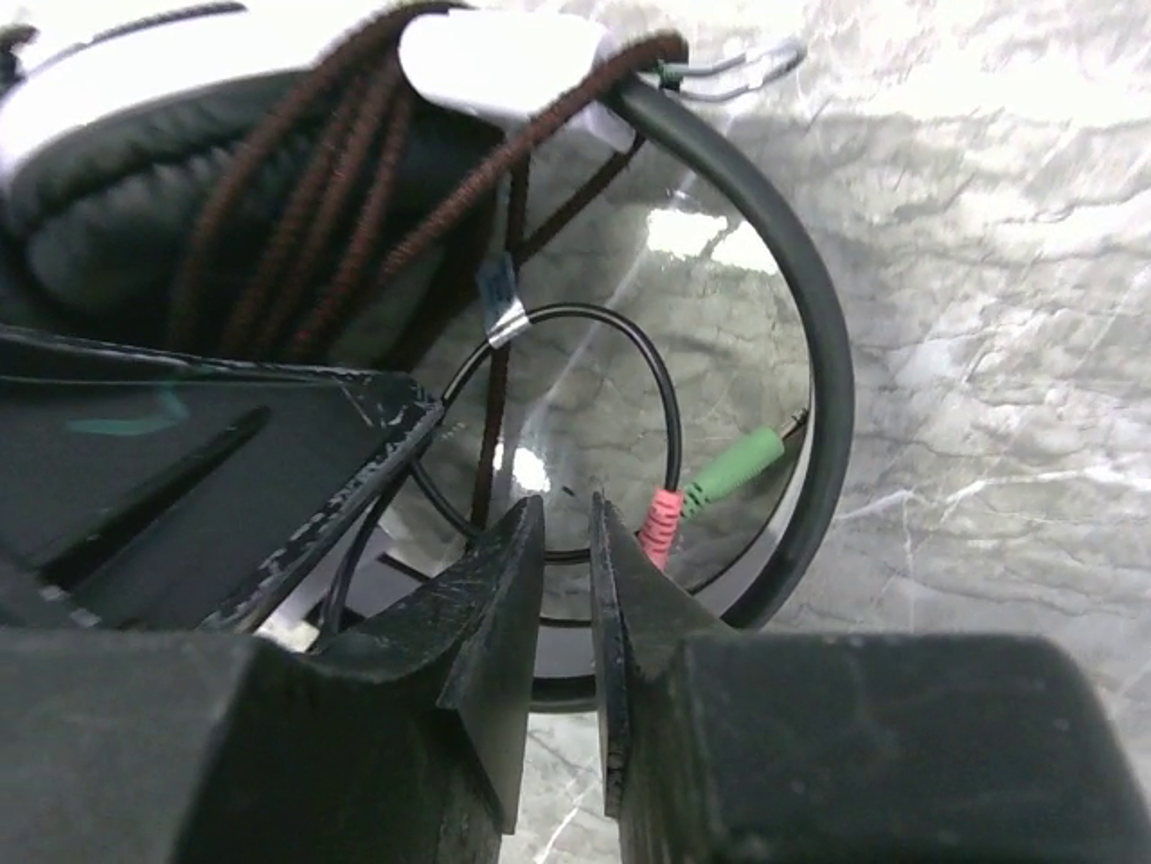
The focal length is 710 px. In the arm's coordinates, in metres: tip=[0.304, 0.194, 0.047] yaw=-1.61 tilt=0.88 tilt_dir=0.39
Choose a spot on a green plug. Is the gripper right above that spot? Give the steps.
Green plug: pixel (758, 450)
Where the gripper would land: (639, 486)
Error right in the image: about 0.032 m
Error up in the image: about 0.011 m
Image right, in the arm's axes = (cos(yaw), sin(yaw)) = (cos(-1.61), sin(-1.61)) = (-0.039, -0.999)
Image up, in the arm's axes = (-sin(yaw), cos(yaw)) = (0.999, -0.039)
Move = error right * image right + error up * image up = 0.032 * (-0.039, -0.999) + 0.011 * (0.999, -0.039) = (0.010, -0.032) m
Goal = tip + move = (0.304, 0.194) + (0.010, -0.032) = (0.314, 0.162) m
Length of the move = sqrt(0.010^2 + (-0.032)^2) = 0.034 m
Lined up (within 0.02 m)? 0.034 >= 0.02, so no
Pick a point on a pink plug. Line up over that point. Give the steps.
Pink plug: pixel (660, 522)
Where the gripper would land: (639, 486)
Error right in the image: about 0.015 m
Error up in the image: about -0.003 m
Image right, in the arm's axes = (cos(yaw), sin(yaw)) = (cos(-1.61), sin(-1.61)) = (-0.039, -0.999)
Image up, in the arm's axes = (-sin(yaw), cos(yaw)) = (0.999, -0.039)
Move = error right * image right + error up * image up = 0.015 * (-0.039, -0.999) + (-0.003) * (0.999, -0.039) = (-0.004, -0.015) m
Goal = tip + move = (0.304, 0.194) + (-0.004, -0.015) = (0.300, 0.179) m
Length of the move = sqrt((-0.004)^2 + (-0.015)^2) = 0.016 m
Lined up already (within 0.02 m)? 0.016 < 0.02, so yes
